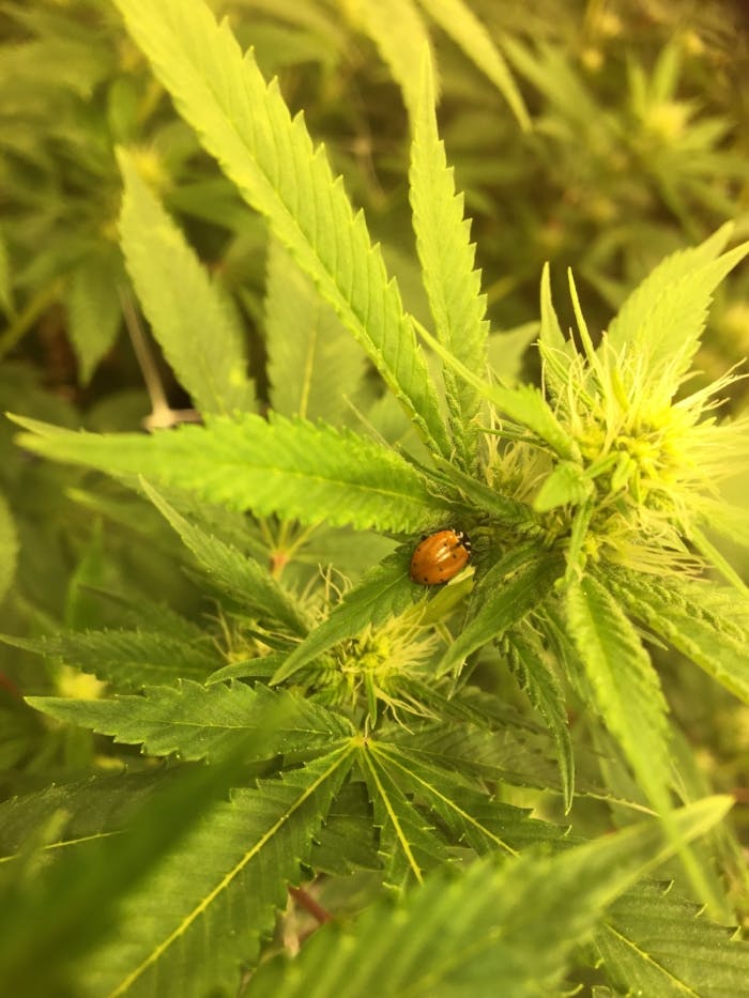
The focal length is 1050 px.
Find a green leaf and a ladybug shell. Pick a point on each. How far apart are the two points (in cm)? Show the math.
Green leaf: pixel (261, 467), depth ≈ 8.3 cm
Ladybug shell: pixel (440, 557), depth ≈ 9.9 cm
Gap in the image plane ≈ 1.7 cm
Depth gap = 9.9 − 8.3 = 1.6 cm
Straight-line distance = √(gap in the image plane² + depth gap²) = √(1.7² + 1.6²) = 2.3 cm
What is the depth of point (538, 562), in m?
0.10
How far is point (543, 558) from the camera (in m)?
0.10
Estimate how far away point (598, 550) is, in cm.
10.3
